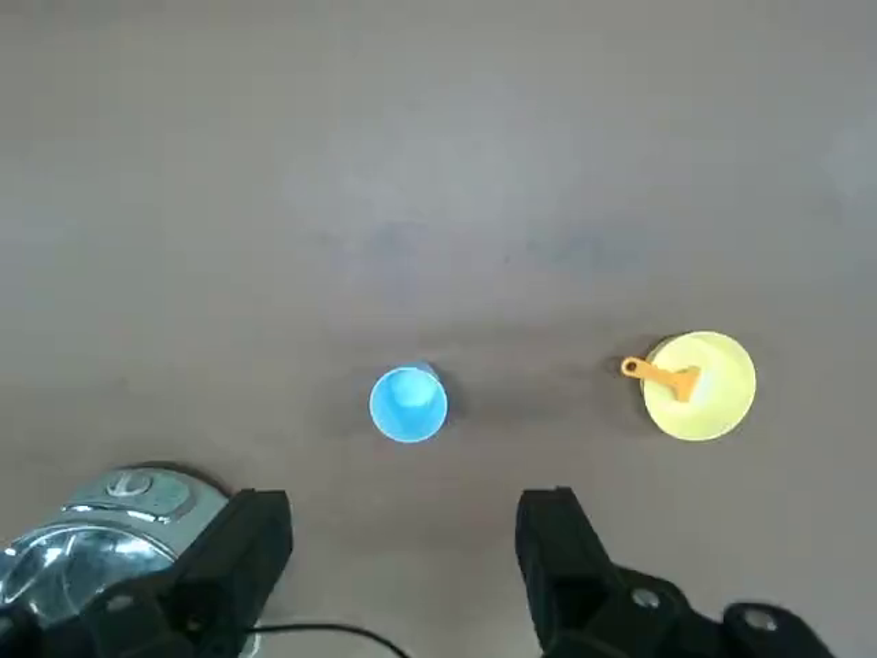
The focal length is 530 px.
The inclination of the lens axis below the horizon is 82°.
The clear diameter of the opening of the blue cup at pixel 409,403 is 6.7 cm.
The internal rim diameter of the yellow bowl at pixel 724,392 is 11.0 cm.
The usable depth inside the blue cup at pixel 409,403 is 7.2 cm.
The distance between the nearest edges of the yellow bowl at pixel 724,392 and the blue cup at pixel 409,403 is 20.6 cm.
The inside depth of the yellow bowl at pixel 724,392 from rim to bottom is 4.2 cm.
